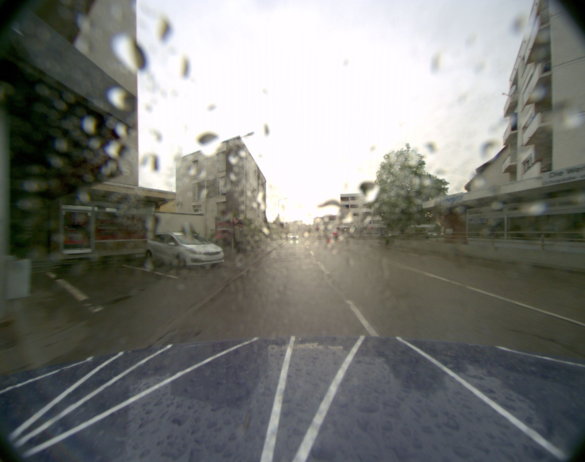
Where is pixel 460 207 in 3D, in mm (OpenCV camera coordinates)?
(13302, -2061, 16408)

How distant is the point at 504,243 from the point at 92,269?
72.8 feet

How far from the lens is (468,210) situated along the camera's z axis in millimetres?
15560

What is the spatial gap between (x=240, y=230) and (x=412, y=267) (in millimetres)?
11086

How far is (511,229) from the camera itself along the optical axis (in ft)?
41.4

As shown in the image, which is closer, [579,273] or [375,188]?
[579,273]

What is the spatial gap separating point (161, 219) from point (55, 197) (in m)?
16.6

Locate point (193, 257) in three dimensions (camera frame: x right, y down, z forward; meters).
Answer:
(-3.86, 0.92, 7.92)

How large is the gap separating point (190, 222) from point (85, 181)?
2088 centimetres

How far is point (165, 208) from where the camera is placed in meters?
41.3

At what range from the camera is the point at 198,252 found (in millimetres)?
8199

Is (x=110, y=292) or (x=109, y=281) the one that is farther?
(x=109, y=281)

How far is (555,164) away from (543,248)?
16.6 ft

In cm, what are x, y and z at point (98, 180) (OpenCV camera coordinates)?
(-363, -98, 383)

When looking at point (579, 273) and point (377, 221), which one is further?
point (377, 221)

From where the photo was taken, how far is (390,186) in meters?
29.1

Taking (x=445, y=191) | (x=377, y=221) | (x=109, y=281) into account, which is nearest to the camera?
(x=109, y=281)

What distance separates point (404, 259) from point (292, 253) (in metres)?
7.28

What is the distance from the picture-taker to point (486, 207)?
14082 millimetres

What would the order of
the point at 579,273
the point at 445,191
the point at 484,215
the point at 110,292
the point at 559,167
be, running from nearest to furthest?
the point at 110,292
the point at 579,273
the point at 559,167
the point at 484,215
the point at 445,191

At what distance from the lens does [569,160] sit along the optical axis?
34.5ft

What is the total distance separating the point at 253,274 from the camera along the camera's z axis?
8.08 metres

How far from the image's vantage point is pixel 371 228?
6226 cm
